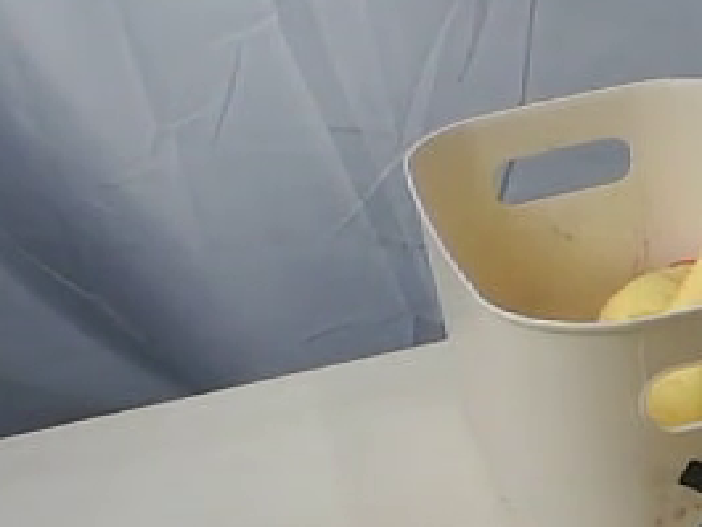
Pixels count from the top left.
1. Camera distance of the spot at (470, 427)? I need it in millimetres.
683 millimetres
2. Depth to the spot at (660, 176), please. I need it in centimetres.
69.0 centimetres
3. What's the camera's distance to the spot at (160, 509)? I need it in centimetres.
66.8 centimetres
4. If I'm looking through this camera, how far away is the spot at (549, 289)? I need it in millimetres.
708 millimetres
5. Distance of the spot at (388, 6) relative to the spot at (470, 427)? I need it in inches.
11.8 inches
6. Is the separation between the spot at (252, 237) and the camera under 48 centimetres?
no
